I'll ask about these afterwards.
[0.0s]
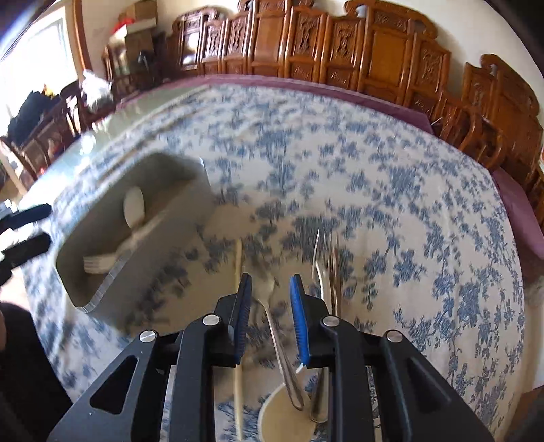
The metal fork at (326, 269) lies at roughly 199 millimeters from the camera.
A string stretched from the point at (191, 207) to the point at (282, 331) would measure 153 millimeters.
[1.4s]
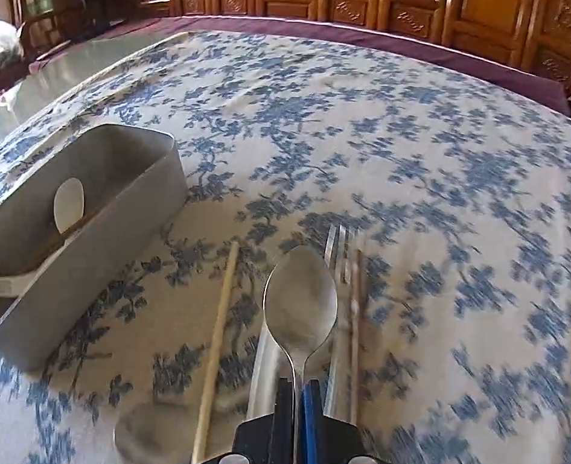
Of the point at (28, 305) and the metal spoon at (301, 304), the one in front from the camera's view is the metal spoon at (301, 304).
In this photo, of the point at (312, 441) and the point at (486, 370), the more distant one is the point at (486, 370).
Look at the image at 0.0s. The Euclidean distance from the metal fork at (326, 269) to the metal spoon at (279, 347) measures 88 millimeters.
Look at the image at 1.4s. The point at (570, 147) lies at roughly 392 millimeters from the camera.
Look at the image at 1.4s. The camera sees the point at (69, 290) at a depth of 216 millimeters.
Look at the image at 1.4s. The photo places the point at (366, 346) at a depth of 210 millimeters.
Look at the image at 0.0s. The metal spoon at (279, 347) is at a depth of 156 millimeters.
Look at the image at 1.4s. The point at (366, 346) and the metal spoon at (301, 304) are 89 millimeters apart.
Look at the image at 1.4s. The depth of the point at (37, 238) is 291 millimeters.
